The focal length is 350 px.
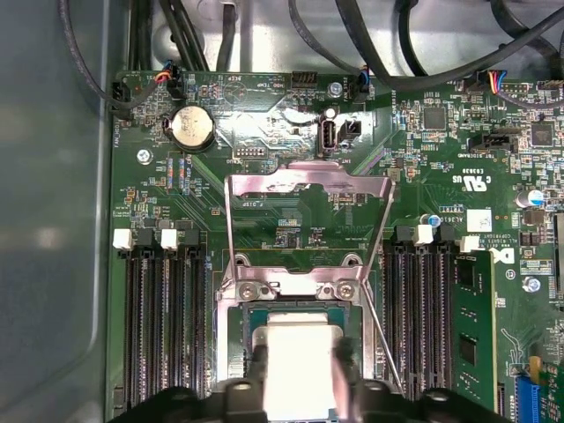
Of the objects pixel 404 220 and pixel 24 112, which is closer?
pixel 24 112

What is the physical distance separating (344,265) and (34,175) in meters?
0.13

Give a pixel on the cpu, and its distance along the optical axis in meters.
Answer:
(295, 340), 0.157 meters

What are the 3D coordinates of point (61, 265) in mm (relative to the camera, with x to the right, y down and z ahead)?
(-84, 19, 133)

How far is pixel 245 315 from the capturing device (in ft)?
0.55

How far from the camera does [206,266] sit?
170 millimetres

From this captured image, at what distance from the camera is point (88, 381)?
0.501 feet

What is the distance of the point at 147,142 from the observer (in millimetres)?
172

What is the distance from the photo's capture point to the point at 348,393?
11.2cm

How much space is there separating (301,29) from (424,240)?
10.3 cm

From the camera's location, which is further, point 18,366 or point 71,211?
point 71,211

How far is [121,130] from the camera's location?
0.563 feet

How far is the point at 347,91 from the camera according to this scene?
0.18 metres

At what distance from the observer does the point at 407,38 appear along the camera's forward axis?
7.33 inches

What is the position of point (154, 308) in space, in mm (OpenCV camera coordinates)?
(-60, 44, 165)

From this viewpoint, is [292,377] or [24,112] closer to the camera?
[24,112]

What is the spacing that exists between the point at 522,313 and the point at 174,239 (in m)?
0.18

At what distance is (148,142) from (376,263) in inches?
5.05
